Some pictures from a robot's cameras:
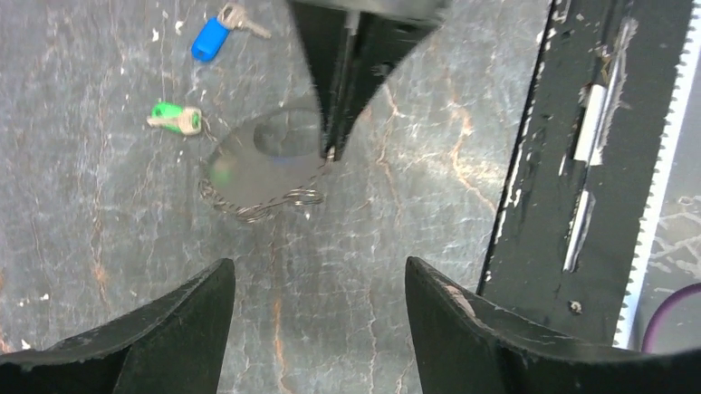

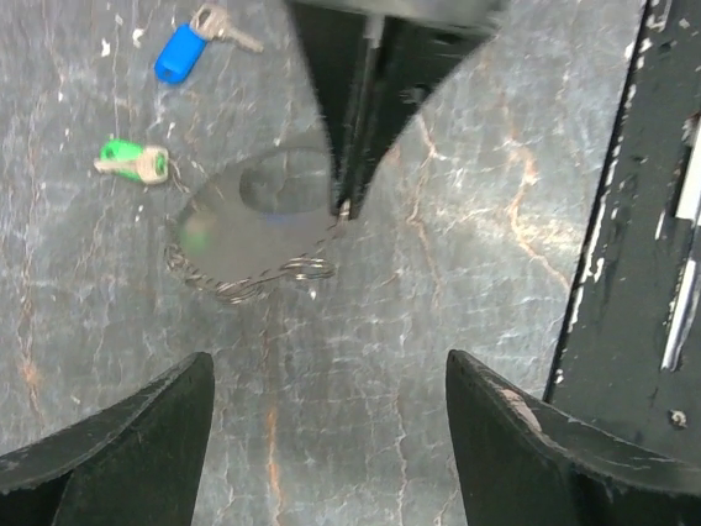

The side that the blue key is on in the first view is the left.
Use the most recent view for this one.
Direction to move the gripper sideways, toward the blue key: left.
